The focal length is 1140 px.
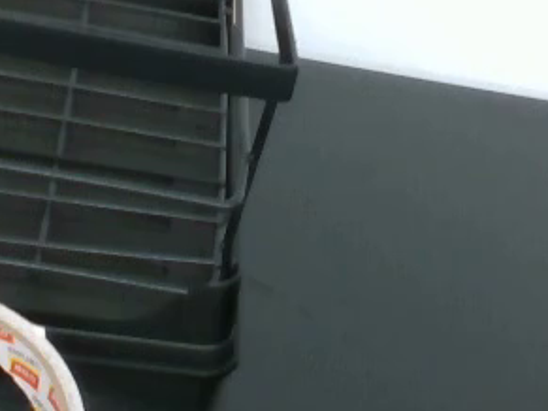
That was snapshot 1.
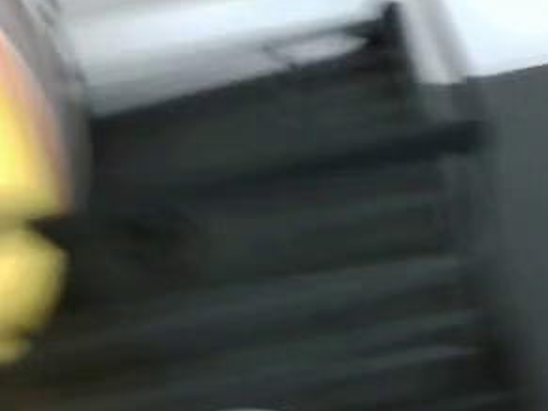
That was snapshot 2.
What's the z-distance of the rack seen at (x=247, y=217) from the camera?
57.9 cm

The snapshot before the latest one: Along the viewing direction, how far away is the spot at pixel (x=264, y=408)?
43.0 cm

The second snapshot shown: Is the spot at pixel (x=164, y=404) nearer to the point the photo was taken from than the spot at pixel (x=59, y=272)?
Yes

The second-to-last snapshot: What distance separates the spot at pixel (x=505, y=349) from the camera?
49.3 cm

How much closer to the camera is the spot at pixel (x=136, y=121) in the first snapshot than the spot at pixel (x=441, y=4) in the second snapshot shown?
11.1 cm

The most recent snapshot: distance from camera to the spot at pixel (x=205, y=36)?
68.9 cm

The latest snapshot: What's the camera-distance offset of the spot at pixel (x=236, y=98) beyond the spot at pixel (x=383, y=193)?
9.6 cm

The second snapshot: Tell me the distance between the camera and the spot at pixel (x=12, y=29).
47.4 cm

